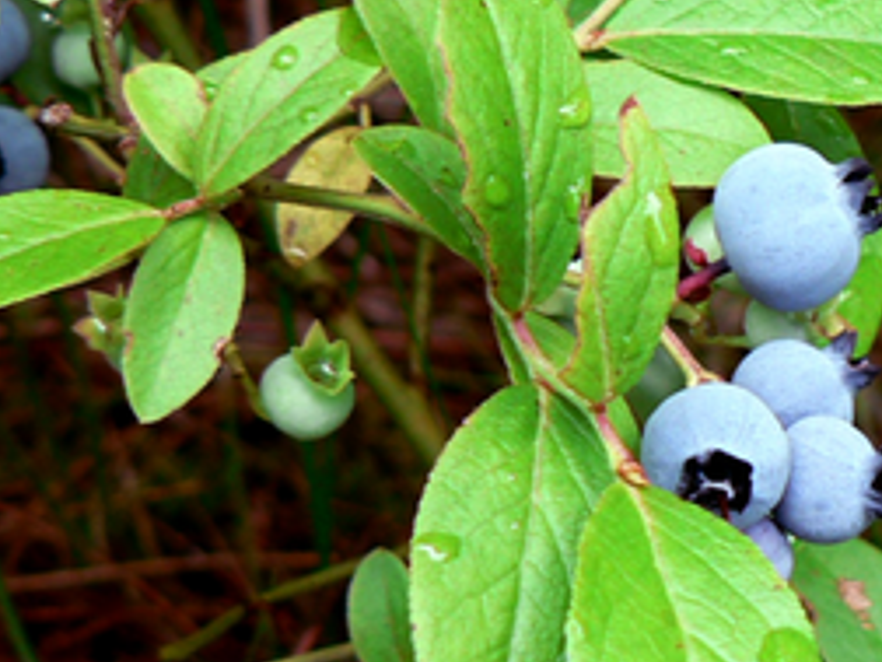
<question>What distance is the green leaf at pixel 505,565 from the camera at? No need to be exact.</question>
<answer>117 mm</answer>
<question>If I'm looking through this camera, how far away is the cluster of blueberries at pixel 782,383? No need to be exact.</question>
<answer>130 mm</answer>
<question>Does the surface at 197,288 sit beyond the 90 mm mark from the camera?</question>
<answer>Yes</answer>
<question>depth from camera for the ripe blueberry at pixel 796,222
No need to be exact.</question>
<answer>129 mm</answer>
